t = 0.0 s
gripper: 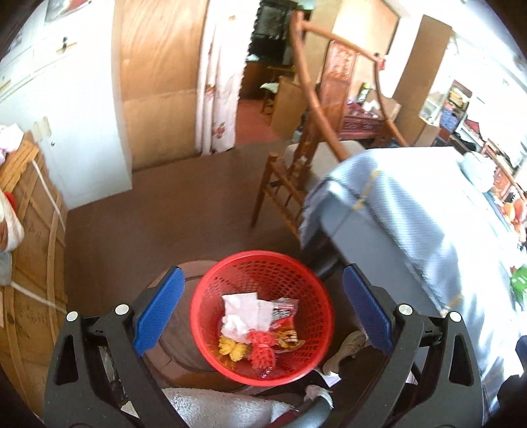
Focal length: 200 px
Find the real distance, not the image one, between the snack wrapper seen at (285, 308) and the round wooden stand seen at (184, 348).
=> 23.1 centimeters
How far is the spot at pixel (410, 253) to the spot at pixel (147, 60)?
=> 143.6 centimeters
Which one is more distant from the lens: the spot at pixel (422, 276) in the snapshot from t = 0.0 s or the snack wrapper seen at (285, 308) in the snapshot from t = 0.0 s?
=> The snack wrapper seen at (285, 308) in the snapshot from t = 0.0 s
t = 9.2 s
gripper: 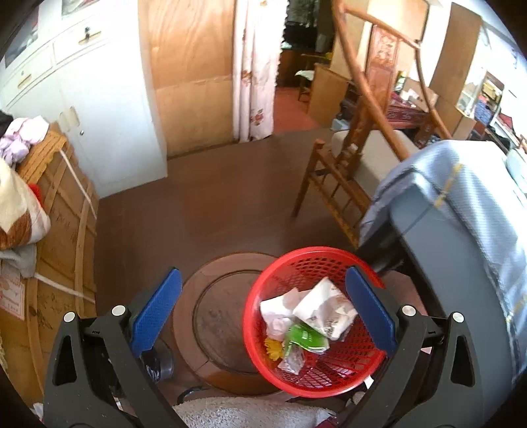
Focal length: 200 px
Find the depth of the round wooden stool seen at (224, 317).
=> 35.9 centimeters
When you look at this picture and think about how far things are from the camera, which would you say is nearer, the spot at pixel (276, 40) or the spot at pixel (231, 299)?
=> The spot at pixel (231, 299)
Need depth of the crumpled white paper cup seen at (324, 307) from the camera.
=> 25.9 centimeters
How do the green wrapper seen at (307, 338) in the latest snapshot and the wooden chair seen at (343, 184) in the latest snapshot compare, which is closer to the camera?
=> The green wrapper
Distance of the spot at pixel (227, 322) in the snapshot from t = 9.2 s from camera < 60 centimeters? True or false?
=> True
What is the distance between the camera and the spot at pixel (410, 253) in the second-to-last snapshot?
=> 15.3 centimeters
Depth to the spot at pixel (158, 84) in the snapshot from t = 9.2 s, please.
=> 96.2 centimeters
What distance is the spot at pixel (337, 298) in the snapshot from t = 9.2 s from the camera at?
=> 26.1 centimeters
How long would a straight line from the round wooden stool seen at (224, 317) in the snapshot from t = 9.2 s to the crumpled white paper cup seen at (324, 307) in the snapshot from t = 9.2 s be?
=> 20.6 centimeters
